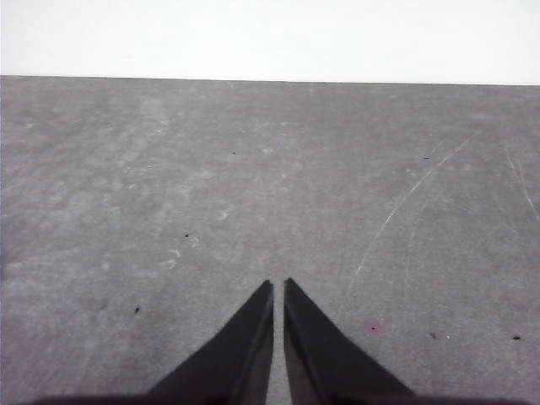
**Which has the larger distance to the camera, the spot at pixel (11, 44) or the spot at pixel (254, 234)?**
The spot at pixel (11, 44)

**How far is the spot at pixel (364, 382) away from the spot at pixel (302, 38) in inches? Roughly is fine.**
26 inches

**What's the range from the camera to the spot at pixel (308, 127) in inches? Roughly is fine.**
21 inches

